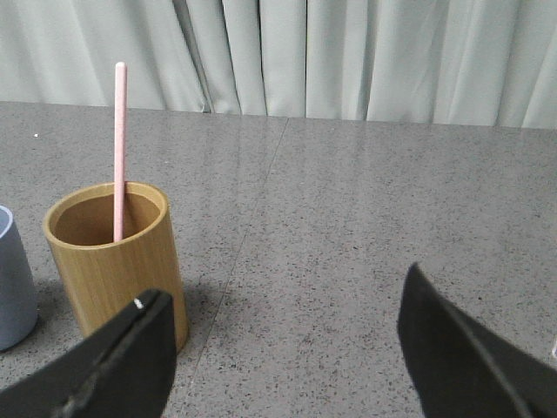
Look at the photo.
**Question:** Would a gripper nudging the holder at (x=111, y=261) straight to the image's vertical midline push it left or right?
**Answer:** right

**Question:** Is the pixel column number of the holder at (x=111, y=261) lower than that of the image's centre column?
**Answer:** yes

